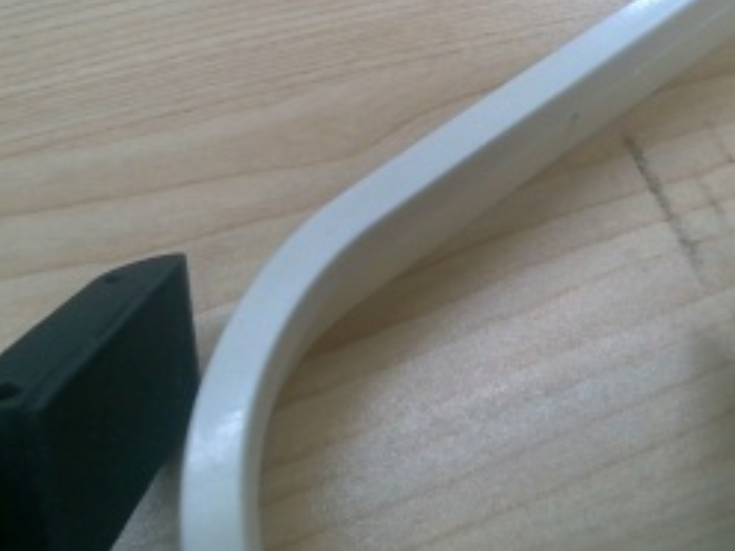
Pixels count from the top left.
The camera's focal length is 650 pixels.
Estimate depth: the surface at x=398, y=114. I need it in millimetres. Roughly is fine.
124 mm.
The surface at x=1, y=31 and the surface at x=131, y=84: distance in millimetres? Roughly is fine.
34 mm.
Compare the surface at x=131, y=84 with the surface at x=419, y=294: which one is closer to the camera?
The surface at x=419, y=294.
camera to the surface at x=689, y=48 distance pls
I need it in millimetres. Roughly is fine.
124 mm.
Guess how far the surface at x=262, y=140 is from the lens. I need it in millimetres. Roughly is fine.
123 mm.
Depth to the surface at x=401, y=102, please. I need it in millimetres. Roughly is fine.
125 mm.
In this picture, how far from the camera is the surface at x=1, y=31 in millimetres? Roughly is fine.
139 mm.
